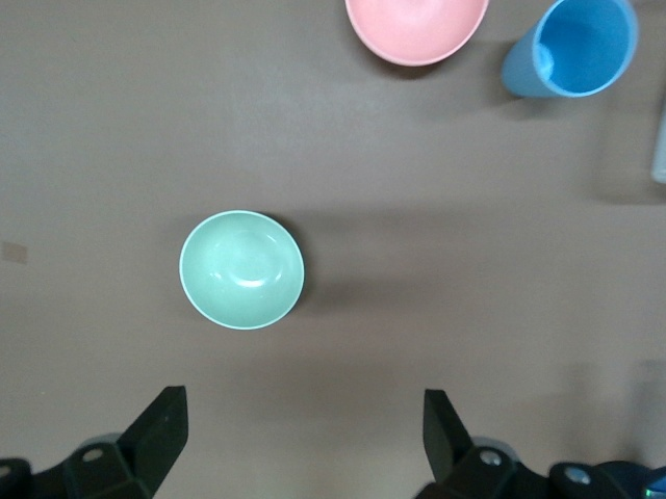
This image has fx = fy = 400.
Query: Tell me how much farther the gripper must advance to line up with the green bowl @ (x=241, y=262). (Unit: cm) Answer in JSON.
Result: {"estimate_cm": 32.4}
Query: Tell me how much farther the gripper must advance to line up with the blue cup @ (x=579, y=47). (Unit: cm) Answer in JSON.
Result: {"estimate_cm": 24.9}
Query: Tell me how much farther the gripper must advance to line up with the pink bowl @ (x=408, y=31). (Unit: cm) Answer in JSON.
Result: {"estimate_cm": 28.1}
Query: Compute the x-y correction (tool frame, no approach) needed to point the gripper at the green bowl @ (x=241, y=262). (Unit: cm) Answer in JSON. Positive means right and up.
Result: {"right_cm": -9.9, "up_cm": 0.9}
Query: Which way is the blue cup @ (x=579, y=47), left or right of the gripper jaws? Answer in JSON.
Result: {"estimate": "right"}
